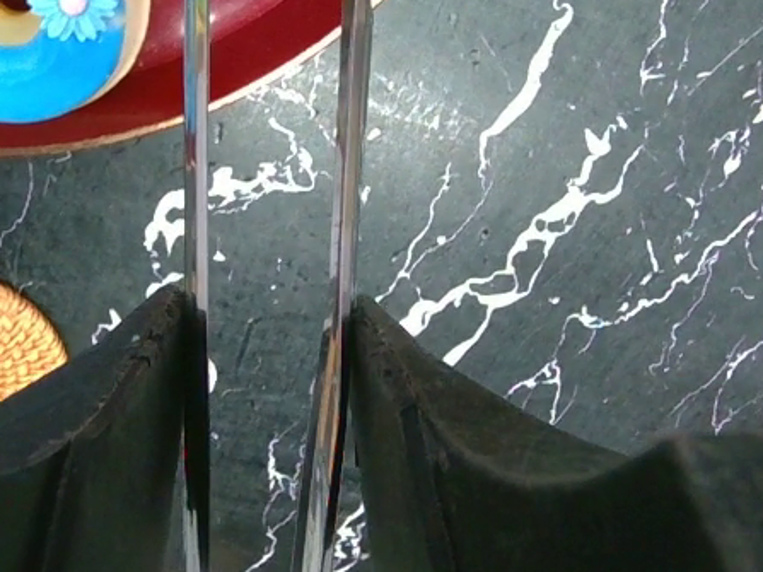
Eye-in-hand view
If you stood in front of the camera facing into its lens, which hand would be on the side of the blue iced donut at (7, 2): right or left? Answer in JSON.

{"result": "right"}

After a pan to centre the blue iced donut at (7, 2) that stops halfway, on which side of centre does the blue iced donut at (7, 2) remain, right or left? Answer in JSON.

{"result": "left"}

